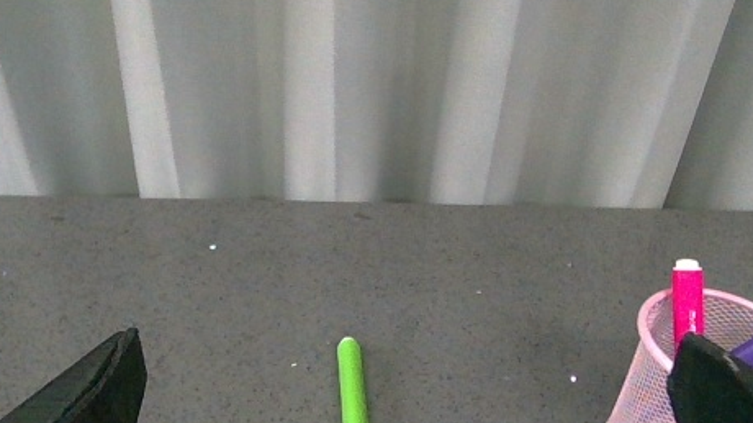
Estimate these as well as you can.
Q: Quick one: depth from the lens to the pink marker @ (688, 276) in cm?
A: Around 32.1 cm.
